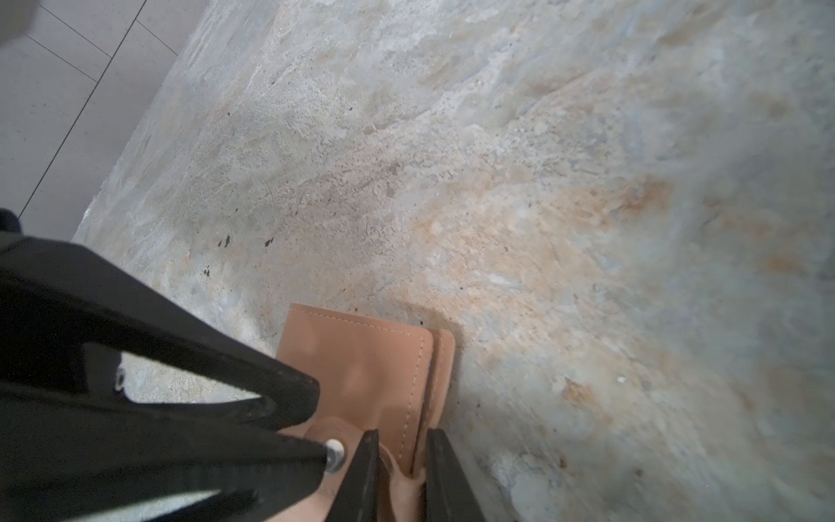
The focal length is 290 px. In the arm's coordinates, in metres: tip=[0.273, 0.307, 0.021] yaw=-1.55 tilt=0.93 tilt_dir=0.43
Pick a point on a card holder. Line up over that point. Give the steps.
Card holder: at (361, 361)
Where the gripper would land: (403, 448)
Error right in the image: about -0.017 m
Error up in the image: about 0.026 m
Image right, in the arm's axes = (cos(yaw), sin(yaw)) = (cos(-1.55), sin(-1.55)) = (0.021, -1.000)
Image up, in the arm's axes = (-sin(yaw), cos(yaw)) = (1.000, 0.021)
Move = error right * image right + error up * image up = -0.017 * (0.021, -1.000) + 0.026 * (1.000, 0.021) = (0.026, 0.018) m
Goal = tip + move = (0.273, 0.307) + (0.026, 0.018) = (0.299, 0.325) m
Length of the move = sqrt(0.026^2 + 0.018^2) = 0.032 m
Lined up before moving (within 0.02 m)? 0.032 >= 0.02, so no
